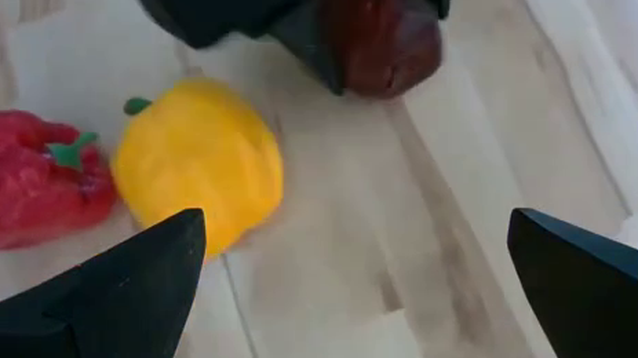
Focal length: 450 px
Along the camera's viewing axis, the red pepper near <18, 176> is 8.2 in out.
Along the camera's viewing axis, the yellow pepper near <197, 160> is 7.9 in out.
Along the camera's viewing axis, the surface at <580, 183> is 10.3 in out.
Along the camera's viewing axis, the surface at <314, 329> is 10.0 in out.
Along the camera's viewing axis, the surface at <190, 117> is 7.9 in out.
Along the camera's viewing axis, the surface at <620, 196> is 10.3 in out.
